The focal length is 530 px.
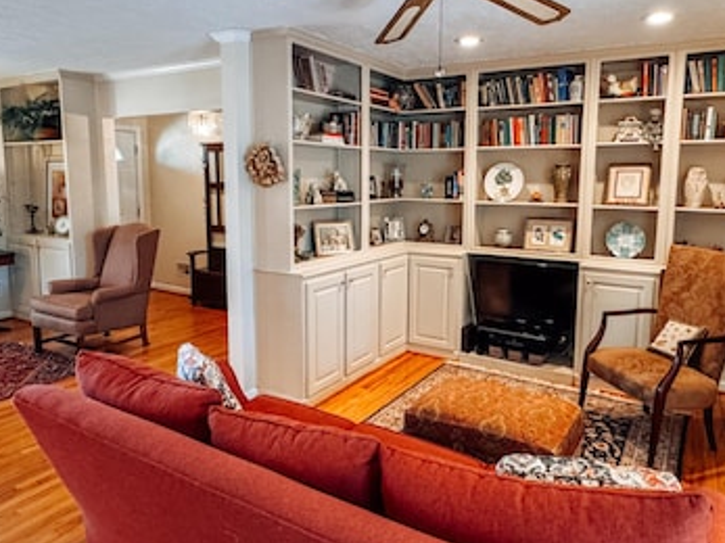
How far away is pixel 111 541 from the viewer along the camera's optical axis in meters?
1.88

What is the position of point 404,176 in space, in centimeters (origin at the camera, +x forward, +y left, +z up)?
(469, -40, 87)

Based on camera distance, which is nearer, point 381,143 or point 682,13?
point 682,13

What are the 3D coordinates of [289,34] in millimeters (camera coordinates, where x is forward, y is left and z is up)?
(3075, 422, 1419)

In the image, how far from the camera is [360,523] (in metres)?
1.12

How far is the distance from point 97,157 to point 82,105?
0.47 meters

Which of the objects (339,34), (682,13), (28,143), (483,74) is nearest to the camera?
(682,13)

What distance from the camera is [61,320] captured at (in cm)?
424

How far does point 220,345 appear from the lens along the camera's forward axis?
4710 millimetres

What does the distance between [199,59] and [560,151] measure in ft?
9.45

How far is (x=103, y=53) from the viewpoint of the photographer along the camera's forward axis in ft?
12.7

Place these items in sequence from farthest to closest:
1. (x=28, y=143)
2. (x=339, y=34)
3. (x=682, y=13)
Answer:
(x=28, y=143) → (x=339, y=34) → (x=682, y=13)

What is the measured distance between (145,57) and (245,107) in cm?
132

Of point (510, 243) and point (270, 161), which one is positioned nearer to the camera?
point (270, 161)

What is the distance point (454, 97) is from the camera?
4.20 metres

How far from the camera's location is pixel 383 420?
3233 mm

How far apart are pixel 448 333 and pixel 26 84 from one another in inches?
176

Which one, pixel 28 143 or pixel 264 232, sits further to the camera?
pixel 28 143

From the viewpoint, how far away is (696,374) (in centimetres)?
272

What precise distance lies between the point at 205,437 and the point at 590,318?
117 inches

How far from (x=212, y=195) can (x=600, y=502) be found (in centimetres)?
535

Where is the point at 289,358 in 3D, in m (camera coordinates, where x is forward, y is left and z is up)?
(3.43, 0.45, -0.54)

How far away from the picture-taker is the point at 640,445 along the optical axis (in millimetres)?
2846
